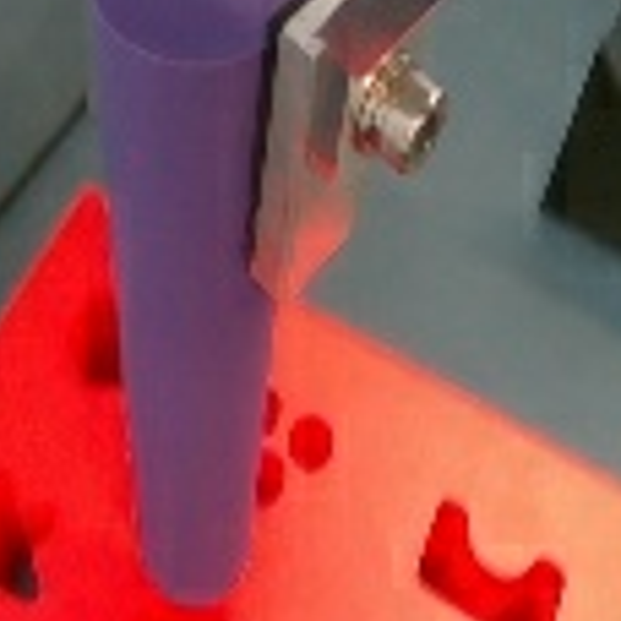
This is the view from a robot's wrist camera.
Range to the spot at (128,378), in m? Around 0.182 meters
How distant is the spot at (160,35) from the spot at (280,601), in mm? Around 181 millimeters
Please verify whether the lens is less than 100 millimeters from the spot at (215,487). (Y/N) N
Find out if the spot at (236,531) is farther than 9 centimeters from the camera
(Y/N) Y
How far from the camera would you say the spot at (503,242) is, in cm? Around 41.3 centimeters
